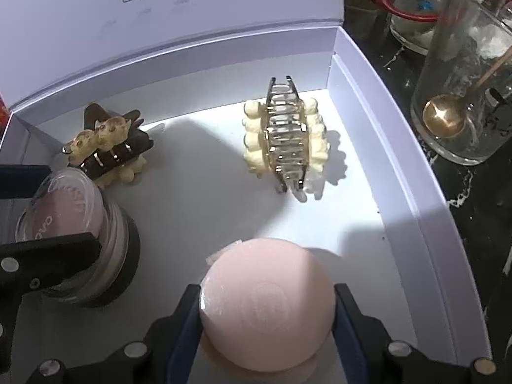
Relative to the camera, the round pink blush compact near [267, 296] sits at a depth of 10.4 cm.
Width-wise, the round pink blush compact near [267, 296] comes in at 4.9 cm.
